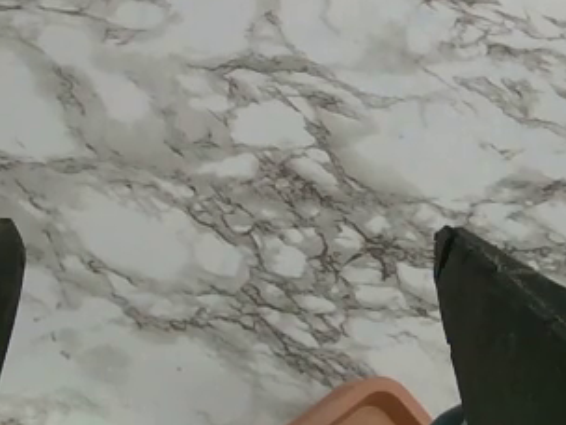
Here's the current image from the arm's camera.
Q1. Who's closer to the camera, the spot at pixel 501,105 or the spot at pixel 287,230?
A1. The spot at pixel 287,230

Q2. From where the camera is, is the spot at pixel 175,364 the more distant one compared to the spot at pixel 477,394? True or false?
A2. True

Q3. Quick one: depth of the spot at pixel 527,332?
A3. 0.104 m

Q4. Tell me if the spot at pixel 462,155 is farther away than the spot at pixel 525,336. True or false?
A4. True

